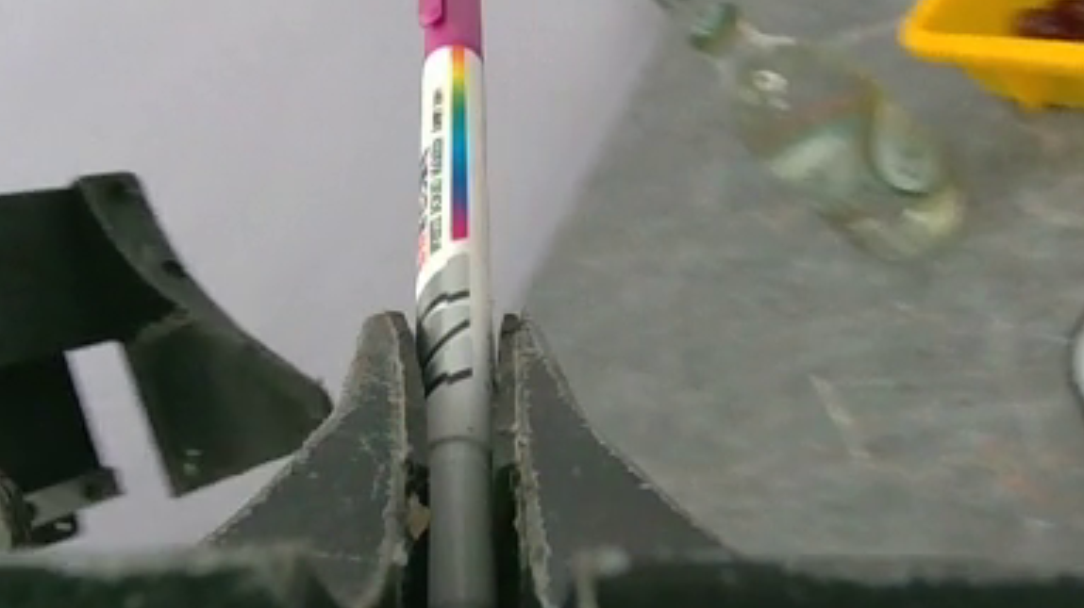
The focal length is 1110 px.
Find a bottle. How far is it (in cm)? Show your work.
Location: (816, 123)
Edge pixels: (777, 173), (862, 75)
Span in pixels = sqrt((862 - 777)**2 + (173 - 75)**2) = 130 px
Real span ~ 6.1 cm
Depth = focal length * real span / span in pixels = 1110 * 6.1 / 130 = 52.1 cm
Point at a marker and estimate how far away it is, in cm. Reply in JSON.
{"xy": [451, 213], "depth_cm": 15.9}
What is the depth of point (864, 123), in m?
0.523
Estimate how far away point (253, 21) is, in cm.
86.5
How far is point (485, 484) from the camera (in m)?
0.120
